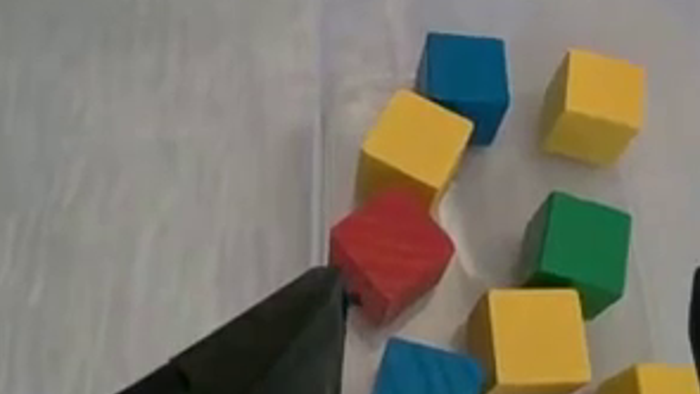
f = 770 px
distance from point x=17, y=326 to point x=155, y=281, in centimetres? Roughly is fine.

4

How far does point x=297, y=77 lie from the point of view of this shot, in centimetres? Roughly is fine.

31

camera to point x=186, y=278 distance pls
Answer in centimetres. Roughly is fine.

27

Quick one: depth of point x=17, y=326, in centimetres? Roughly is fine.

26

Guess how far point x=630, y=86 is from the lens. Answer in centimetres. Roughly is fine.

28

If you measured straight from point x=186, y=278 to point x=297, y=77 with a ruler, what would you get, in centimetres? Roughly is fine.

9

